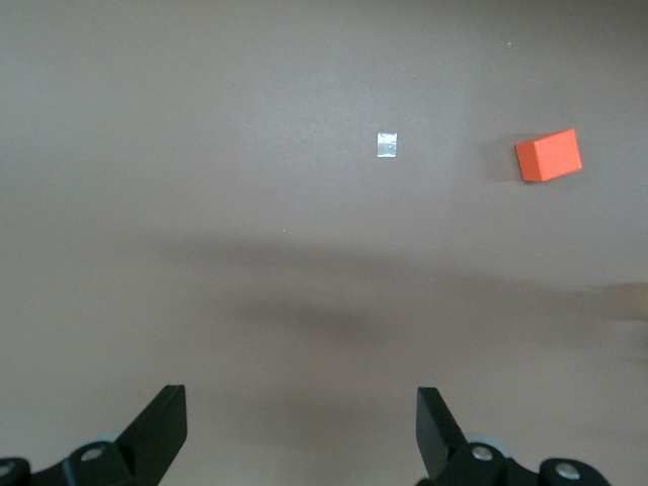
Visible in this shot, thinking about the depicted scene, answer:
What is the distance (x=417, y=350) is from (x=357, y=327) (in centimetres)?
9.1

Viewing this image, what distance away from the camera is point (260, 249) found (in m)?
0.524

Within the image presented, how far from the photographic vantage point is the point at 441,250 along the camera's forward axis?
0.525 m

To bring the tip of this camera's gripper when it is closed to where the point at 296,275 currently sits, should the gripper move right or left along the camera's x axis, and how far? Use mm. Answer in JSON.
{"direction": "left", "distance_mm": 31}

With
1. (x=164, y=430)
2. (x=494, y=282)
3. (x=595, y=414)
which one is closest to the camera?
(x=164, y=430)

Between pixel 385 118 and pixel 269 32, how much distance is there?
0.576 ft

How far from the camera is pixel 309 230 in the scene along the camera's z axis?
51.9 cm

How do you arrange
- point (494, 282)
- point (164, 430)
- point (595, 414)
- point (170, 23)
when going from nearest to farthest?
point (164, 430) < point (170, 23) < point (494, 282) < point (595, 414)

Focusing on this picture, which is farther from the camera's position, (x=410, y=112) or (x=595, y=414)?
(x=595, y=414)

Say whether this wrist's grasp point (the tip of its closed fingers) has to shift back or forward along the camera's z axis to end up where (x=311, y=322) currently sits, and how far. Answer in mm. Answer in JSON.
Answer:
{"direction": "forward", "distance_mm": 378}

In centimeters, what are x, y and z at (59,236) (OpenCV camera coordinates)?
(-35.8, -1.5, 52.0)

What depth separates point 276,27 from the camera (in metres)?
0.475

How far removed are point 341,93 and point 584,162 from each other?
0.328m

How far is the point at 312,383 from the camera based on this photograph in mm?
558

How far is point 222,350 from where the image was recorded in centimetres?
54.9

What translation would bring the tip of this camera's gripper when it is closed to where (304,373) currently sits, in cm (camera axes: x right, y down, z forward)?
(-2.2, 11.6, 39.1)

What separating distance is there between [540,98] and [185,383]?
610 millimetres

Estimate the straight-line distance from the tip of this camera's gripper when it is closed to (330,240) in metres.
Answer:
0.365

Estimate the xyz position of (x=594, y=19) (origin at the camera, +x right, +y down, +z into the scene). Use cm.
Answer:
(32.7, -27.8, 47.6)

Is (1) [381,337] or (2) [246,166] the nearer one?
(2) [246,166]

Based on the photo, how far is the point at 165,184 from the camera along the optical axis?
50.8cm

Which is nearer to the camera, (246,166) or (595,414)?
(246,166)

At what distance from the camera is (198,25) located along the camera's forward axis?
474mm

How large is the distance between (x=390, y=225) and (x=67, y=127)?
0.433m

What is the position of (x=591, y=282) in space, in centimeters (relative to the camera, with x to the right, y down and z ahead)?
(36.4, 4.9, 53.5)

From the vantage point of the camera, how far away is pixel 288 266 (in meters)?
0.528

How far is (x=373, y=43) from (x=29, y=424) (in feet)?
2.337
